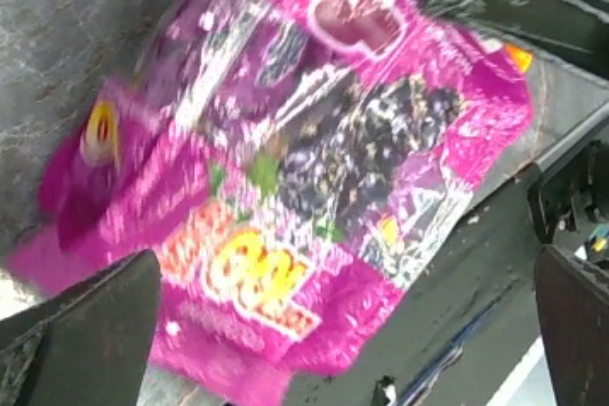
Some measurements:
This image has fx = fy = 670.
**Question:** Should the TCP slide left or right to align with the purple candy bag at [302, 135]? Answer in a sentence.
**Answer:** For the purple candy bag at [302, 135], it's left.

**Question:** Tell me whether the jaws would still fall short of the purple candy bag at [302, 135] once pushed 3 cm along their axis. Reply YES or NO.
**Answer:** YES

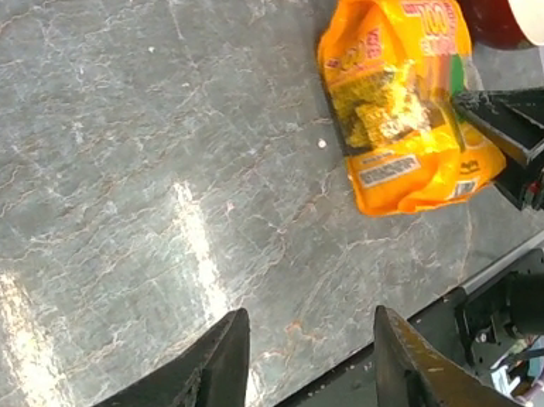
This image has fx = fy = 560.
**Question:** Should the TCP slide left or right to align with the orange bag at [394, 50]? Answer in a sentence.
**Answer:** For the orange bag, it's right.

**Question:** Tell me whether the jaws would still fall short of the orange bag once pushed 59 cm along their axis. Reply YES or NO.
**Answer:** NO

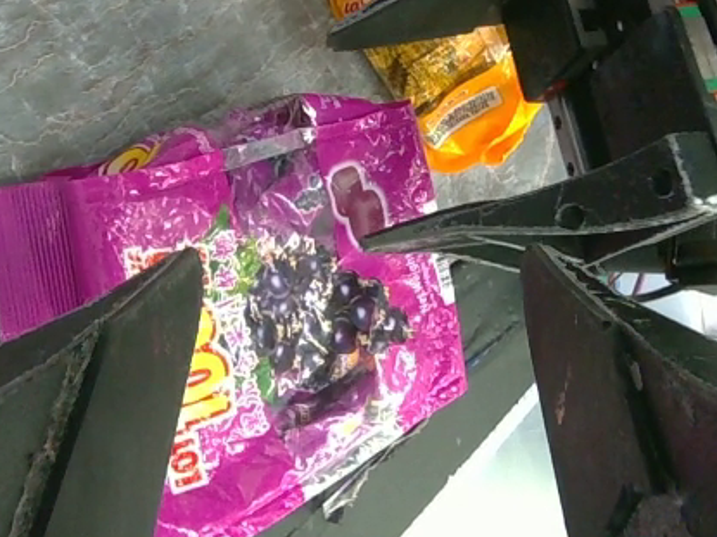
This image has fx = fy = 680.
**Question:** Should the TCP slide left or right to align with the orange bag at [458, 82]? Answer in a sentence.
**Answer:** For the orange bag at [458, 82], it's right.

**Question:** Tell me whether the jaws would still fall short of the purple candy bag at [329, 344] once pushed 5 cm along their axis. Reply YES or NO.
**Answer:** NO

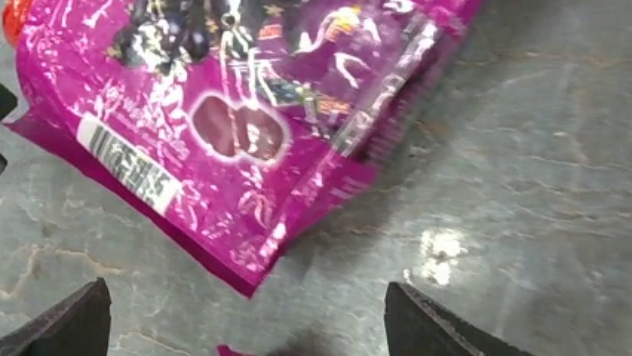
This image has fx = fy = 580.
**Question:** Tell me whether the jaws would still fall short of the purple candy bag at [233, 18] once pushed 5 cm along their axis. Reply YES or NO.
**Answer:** YES

